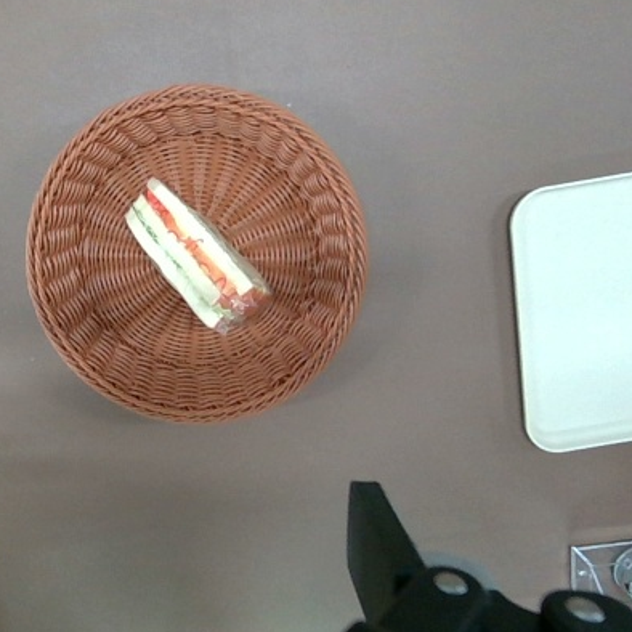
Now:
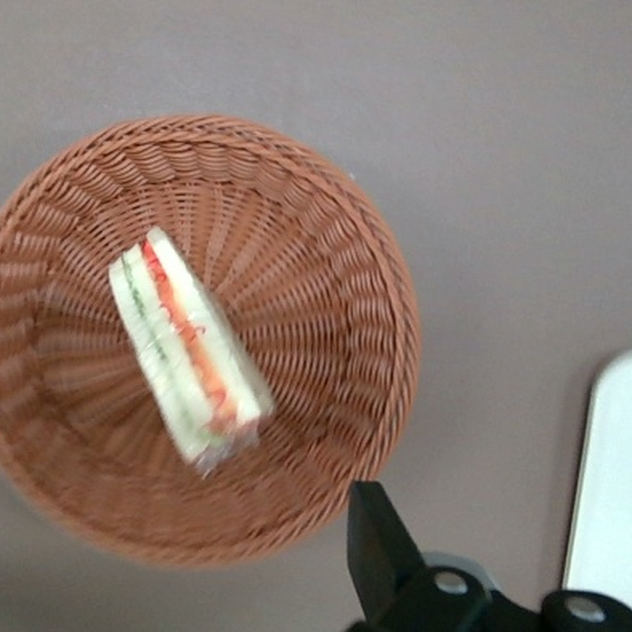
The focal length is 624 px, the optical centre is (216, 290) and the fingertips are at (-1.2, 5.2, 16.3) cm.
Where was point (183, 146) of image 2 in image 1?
[157, 114]
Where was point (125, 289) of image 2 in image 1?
[141, 227]
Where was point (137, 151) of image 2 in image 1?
[125, 125]
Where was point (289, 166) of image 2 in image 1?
[236, 109]
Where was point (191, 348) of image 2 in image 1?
[196, 255]
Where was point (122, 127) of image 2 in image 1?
[110, 110]
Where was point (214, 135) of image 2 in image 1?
[177, 100]
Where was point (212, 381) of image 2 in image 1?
[215, 272]
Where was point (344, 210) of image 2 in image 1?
[284, 132]
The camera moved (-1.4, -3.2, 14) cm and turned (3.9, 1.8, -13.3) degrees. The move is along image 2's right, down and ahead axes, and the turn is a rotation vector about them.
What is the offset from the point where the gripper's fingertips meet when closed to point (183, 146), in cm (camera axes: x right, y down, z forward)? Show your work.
Same point in image 1: (157, 114)
Lens distortion: small
Without the rotation = (157, 114) rotated by (-3.9, -1.8, 13.3) degrees = (175, 147)
Disparity in x = 175 - 183 = -8 px, too small to triangulate
Depth ≈ 38.3 cm
Right of the camera = (x - centre x) × depth / focal length = (183 - 216) × 38.3 / 624 = -2.0 cm
Down from the camera = (y - centre y) × depth / focal length = (146 - 290) × 38.3 / 624 = -8.8 cm
From the fingertips = (right, down, depth) - fingertips = (-2.0, -8.8, 38.3) - (-1.2, 5.2, 16.3) = (-0.8, -14.0, 22.0) cm
Between the fingers? no
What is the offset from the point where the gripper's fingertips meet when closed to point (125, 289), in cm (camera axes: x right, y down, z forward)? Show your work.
Same point in image 1: (141, 227)
Lens distortion: small
Without the rotation = (141, 227) rotated by (-3.9, -1.8, 13.3) degrees = (133, 251)
Disparity in y = 251 - 289 = -38 px
Pixels from centre = 251 - 290 = -39 px
Depth = (focal length × move down - pixels from centre × move ahead) / disparity = (624 × (-3.2) - (-39) × 14) / (-38) = (-1996.8 - (-546)) / (-38) = -1450.8 / (-38) = 38.2 cm
Right of the camera = (x - centre x) × depth / focal length = (125 - 216) × 38.2 / 624 = -5.6 cm
Down from the camera = (y - centre y) × depth / focal length = (289 - 290) × 38.2 / 624 = -0.1 cm
From the fingertips = (right, down, depth) - fingertips = (-5.6, -0.1, 38.2) - (-1.2, 5.2, 16.3) = (-4.4, -5.3, 21.9) cm
Between the fingers? no
